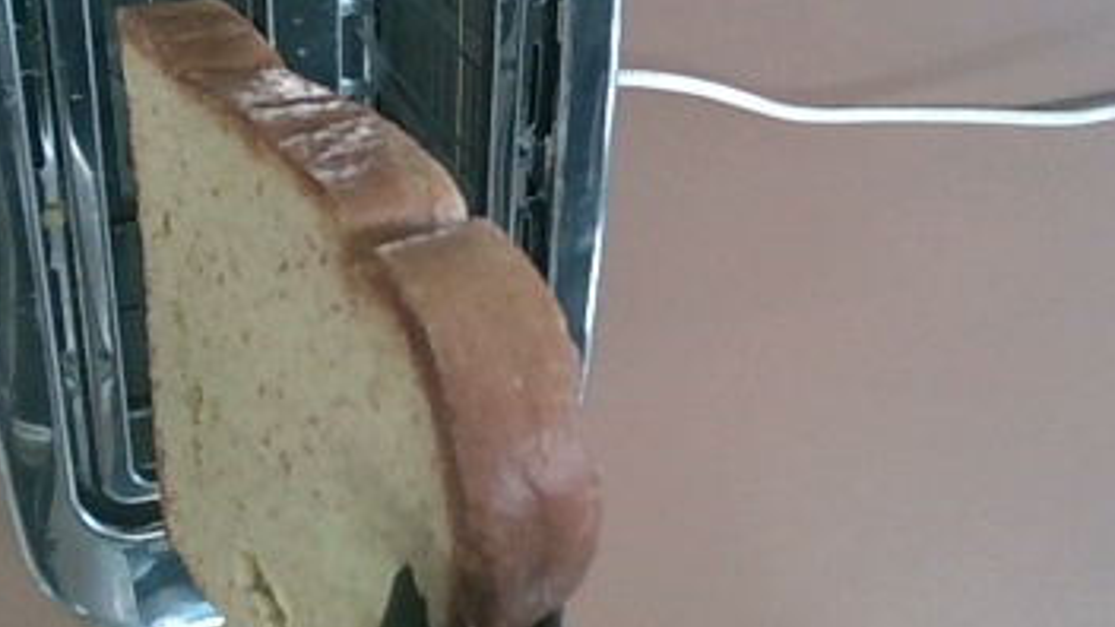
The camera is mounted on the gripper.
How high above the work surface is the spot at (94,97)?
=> ~0.178 m
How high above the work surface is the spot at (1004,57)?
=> ~0.000 m
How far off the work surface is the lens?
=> ~0.439 m
